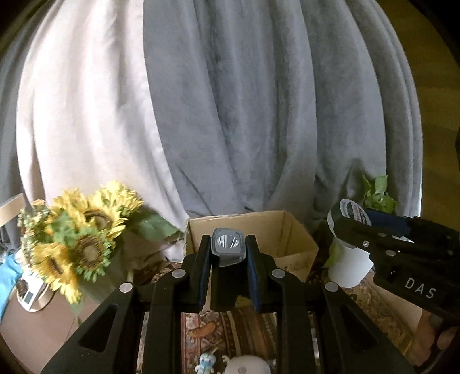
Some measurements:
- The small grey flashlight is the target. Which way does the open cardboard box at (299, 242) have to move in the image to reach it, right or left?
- Left
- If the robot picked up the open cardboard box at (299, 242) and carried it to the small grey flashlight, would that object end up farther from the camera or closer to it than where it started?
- Closer
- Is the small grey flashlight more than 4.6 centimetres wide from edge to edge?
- No
